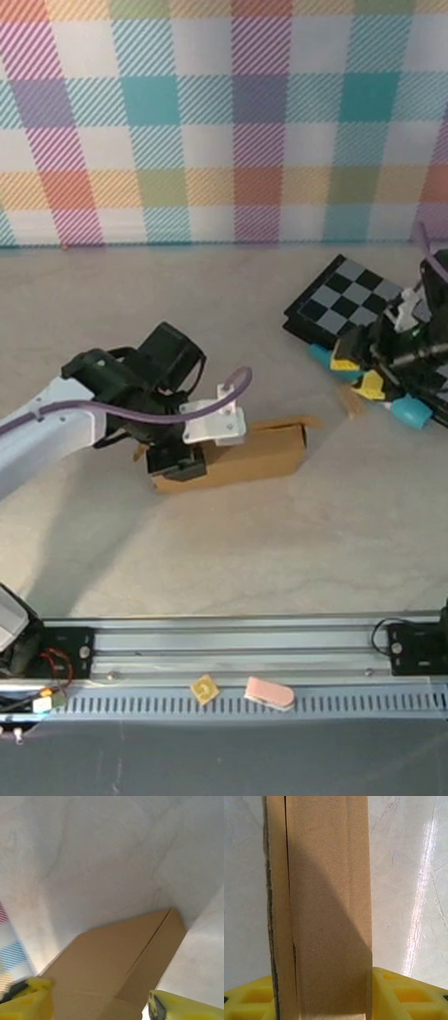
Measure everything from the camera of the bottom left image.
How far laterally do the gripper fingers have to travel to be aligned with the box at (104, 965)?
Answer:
Right 0.7 cm
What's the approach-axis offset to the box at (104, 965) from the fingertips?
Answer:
12.9 cm
